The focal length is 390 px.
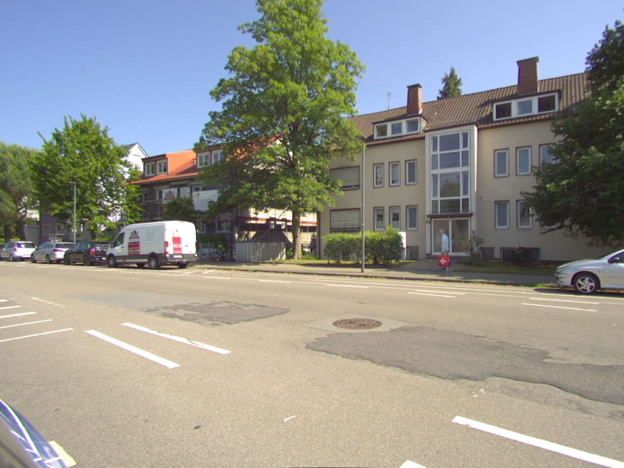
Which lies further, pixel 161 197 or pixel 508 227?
pixel 161 197

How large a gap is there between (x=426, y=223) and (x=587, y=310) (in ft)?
53.0

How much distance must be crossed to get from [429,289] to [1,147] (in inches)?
1838

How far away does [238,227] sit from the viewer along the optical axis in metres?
32.1

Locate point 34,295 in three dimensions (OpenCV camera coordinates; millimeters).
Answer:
(-7512, 1622, 10918)

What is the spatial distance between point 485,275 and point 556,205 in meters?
3.60

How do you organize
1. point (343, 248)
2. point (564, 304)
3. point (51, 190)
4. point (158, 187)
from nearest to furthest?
point (564, 304) → point (343, 248) → point (51, 190) → point (158, 187)

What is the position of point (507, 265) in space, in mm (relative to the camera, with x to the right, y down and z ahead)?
(9695, 1527, 18846)

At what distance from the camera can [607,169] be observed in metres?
12.7

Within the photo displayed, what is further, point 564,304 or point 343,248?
point 343,248

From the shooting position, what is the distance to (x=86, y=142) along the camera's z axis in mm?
35112

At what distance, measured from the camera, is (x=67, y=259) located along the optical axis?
84.9 ft

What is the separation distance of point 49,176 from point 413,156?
30.1 meters

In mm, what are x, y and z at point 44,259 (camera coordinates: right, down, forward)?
(-18229, 1717, 27440)

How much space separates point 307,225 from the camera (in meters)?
40.5

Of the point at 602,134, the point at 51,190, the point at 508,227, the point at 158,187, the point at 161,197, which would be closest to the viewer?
the point at 602,134

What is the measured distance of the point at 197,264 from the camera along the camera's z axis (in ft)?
82.3

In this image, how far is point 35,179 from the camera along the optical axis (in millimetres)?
34356

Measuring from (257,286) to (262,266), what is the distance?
8.83 metres

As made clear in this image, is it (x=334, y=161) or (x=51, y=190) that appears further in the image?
(x=51, y=190)

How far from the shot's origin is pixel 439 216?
21.7 meters

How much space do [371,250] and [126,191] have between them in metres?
26.3

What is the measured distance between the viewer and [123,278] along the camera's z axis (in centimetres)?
1624
